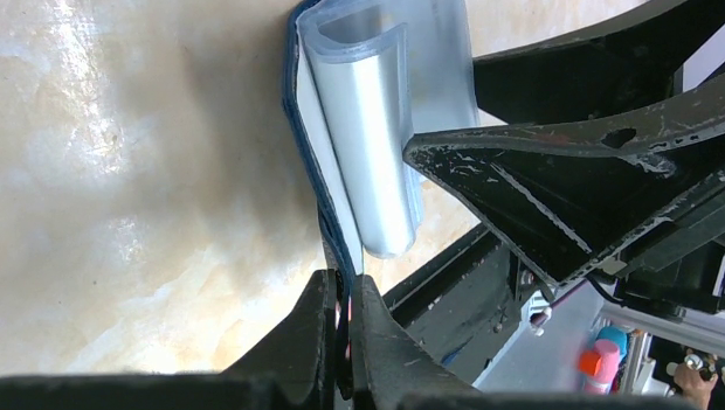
Input: Range to the spot at 43,220?
Output: 5.5 inches
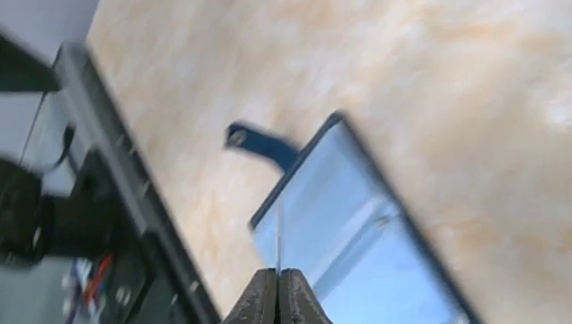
Input: Range to the spot at 342,282?
Output: 12.6 inches
